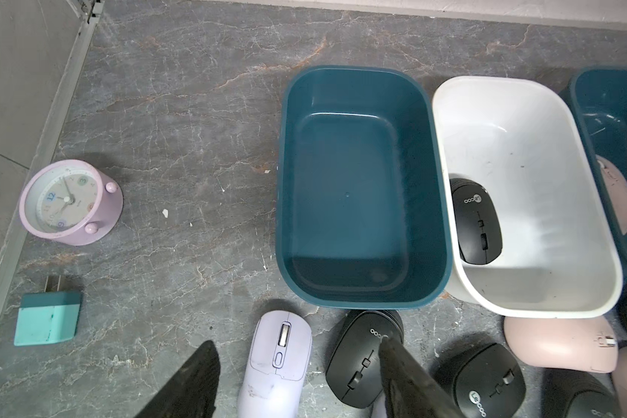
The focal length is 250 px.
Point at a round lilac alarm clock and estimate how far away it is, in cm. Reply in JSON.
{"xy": [69, 203], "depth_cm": 27.4}
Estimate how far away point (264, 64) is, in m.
0.366
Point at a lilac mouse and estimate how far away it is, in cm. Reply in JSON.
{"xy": [275, 374], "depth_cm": 22.7}
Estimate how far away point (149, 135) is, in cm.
32.8
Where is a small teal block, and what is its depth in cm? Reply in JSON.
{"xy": [48, 318], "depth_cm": 24.1}
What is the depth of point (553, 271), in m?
0.288
